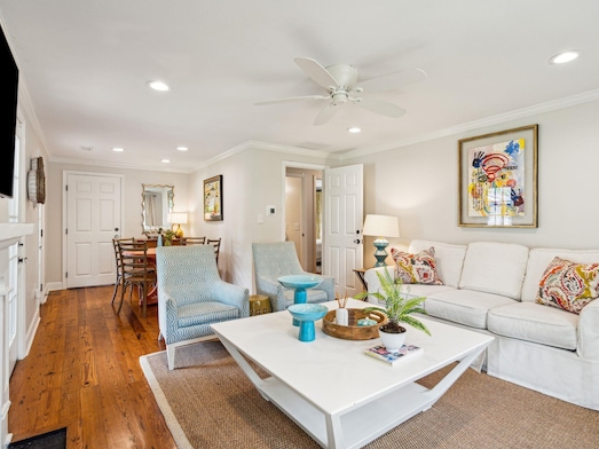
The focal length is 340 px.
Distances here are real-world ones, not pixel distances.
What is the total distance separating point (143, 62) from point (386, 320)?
2357 mm

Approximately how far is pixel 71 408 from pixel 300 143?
3.63m

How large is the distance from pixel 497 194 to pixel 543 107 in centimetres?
89

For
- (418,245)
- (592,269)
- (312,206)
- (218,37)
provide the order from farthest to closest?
1. (312,206)
2. (418,245)
3. (592,269)
4. (218,37)

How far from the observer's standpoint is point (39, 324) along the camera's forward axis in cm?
401

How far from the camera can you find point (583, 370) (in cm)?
208

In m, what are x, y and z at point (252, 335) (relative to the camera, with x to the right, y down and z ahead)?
(-0.28, 0.68, 2.15)

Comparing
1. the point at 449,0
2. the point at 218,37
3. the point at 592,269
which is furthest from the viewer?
the point at 592,269

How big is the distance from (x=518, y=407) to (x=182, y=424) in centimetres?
206

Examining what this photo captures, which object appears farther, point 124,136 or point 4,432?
point 124,136

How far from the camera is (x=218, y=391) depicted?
7.90 ft

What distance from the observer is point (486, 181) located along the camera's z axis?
3.53m

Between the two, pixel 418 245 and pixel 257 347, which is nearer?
pixel 257 347

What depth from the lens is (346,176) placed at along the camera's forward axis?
16.1 feet

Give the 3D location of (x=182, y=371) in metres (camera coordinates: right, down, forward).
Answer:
(-0.90, 1.14, 2.73)

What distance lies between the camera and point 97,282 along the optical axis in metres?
6.37

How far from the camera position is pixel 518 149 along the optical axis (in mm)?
3254

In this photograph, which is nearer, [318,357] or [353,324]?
[318,357]

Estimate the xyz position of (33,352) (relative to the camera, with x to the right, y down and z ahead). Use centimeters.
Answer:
(-233, 113, 318)

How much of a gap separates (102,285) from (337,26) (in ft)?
20.4

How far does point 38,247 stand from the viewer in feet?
13.7

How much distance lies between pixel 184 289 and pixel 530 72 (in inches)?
133

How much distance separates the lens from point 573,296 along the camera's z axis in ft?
7.92
